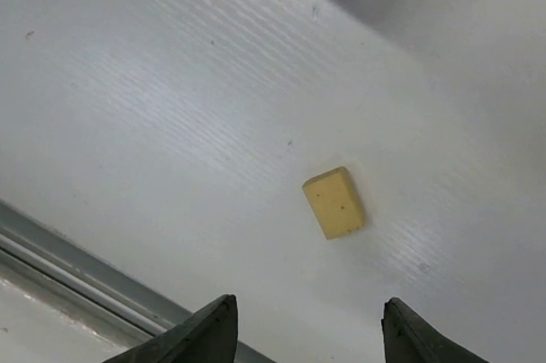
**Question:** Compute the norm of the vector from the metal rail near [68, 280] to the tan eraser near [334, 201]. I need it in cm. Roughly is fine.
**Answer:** 20cm

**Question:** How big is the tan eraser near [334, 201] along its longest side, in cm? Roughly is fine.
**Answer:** 3cm

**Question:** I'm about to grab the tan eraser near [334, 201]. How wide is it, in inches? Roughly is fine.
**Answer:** 1in

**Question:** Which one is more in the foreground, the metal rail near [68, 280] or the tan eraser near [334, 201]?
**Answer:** the tan eraser

